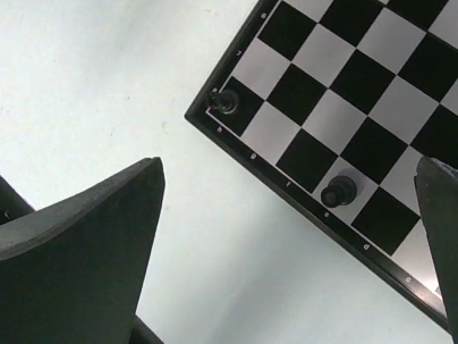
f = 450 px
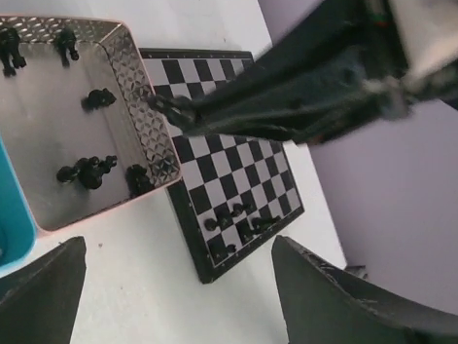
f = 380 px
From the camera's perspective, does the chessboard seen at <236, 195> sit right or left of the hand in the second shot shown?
Right
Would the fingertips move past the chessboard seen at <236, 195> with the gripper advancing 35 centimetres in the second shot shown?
Yes
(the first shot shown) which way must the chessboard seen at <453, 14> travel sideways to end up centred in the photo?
Left
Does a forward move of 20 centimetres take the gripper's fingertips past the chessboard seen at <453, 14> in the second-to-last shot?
Yes
